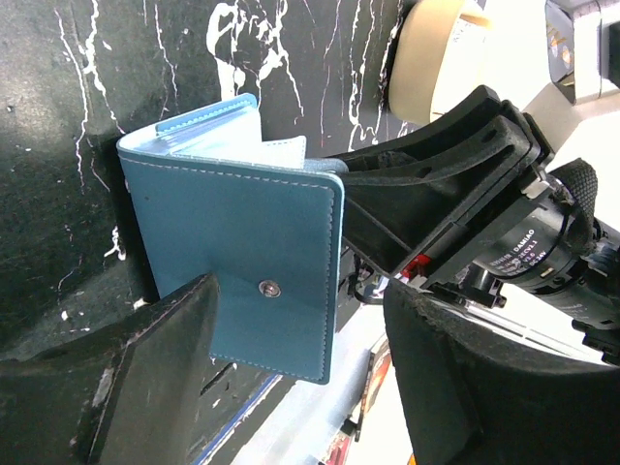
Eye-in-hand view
In this picture, how far from the camera is the surface at (600,278)?
=> 0.198 m
Ranking the surface at (401,323) and the surface at (538,313) by distance from the camera, which comes out farther?
=> the surface at (538,313)
How much distance separates the camera from the surface at (231,336)?
=> 0.163 m
Tell me the distance from the camera to the surface at (215,55).
=> 0.157 m
please estimate depth for the surface at (573,66)
=> 0.159 m
